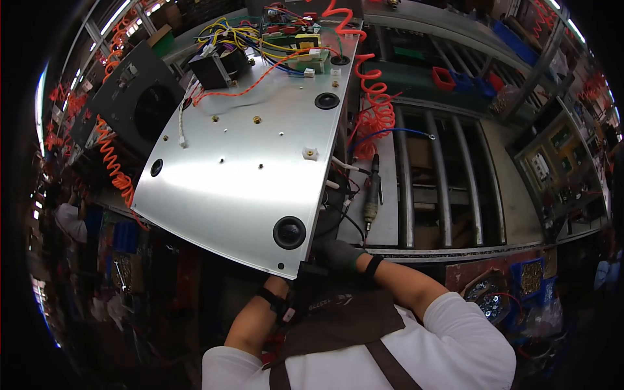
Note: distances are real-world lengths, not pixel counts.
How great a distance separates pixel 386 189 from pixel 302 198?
0.498 metres

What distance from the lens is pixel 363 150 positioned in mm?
622

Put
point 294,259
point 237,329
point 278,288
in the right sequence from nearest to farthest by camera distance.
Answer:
1. point 294,259
2. point 237,329
3. point 278,288

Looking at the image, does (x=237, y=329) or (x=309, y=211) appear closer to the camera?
(x=309, y=211)

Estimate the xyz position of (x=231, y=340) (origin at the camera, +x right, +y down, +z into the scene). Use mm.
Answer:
(-169, 269, 267)

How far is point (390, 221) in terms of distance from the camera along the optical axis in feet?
1.943

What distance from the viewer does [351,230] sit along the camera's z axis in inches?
23.09

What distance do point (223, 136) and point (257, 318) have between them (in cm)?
32.5

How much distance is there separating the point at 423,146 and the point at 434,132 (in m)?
0.416

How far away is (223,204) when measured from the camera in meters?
0.189

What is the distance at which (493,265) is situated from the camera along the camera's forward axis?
0.475m

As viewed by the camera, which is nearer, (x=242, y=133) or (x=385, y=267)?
(x=242, y=133)

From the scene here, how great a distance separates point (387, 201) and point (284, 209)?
49.2cm

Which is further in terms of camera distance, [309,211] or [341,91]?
[341,91]

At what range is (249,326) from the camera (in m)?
0.297

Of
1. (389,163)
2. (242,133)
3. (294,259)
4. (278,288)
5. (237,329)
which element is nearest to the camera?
(294,259)

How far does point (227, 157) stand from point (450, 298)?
380 mm

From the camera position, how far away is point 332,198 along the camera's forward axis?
568 mm

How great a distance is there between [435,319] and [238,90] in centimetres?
47.4

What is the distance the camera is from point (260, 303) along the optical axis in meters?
0.347

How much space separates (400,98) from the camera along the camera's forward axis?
0.772 meters

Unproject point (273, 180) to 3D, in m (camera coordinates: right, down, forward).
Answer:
(-0.049, -0.014, 0.194)

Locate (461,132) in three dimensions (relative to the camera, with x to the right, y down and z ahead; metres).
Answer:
(0.613, -0.276, 0.703)
